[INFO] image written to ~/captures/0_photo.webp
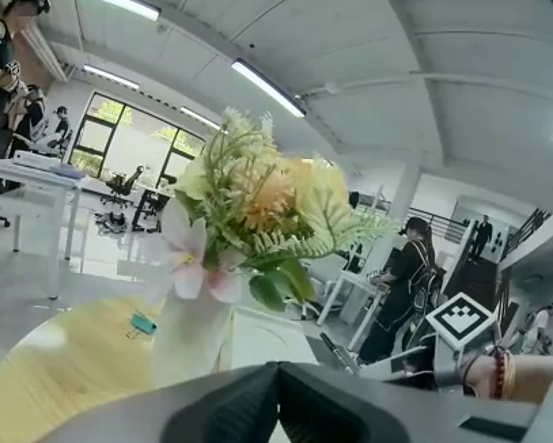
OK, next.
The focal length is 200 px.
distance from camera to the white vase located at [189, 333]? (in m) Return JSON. {"estimate_m": 0.17}
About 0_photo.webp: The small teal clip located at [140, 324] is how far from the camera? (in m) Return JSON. {"estimate_m": 0.28}
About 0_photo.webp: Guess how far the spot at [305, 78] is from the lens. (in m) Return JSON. {"estimate_m": 2.56}
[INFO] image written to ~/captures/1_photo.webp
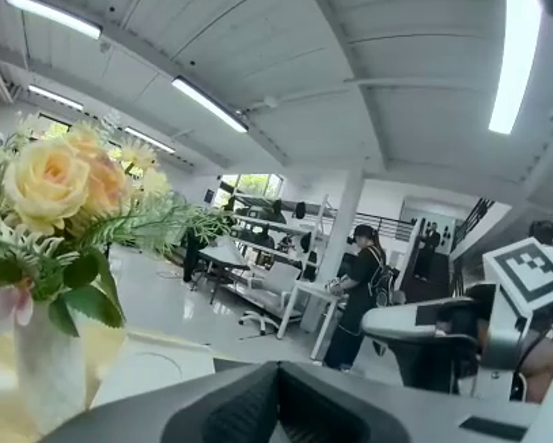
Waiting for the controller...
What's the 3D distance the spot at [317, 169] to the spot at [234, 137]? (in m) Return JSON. {"estimate_m": 1.71}
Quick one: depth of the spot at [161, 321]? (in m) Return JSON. {"estimate_m": 1.76}
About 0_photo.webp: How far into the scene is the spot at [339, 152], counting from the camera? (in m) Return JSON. {"estimate_m": 3.94}
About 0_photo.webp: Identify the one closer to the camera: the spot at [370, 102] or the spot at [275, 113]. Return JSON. {"estimate": "spot at [370, 102]"}
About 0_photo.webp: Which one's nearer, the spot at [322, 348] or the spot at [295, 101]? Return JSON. {"estimate": "spot at [322, 348]"}
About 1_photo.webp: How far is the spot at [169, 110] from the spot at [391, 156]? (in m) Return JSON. {"estimate_m": 3.83}
